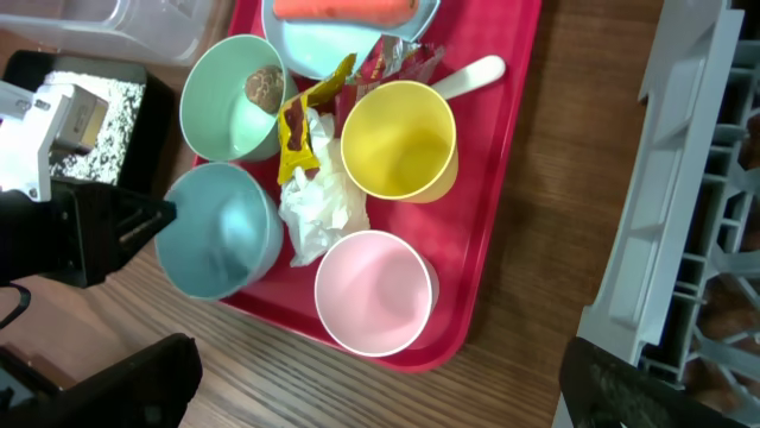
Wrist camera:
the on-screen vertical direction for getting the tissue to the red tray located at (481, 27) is up
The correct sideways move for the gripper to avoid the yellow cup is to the left.
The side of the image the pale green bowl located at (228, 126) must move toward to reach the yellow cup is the right.
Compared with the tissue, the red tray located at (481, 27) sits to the right in the photo.
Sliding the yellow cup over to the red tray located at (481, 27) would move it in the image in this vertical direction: up.
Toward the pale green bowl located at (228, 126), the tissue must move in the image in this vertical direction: up.
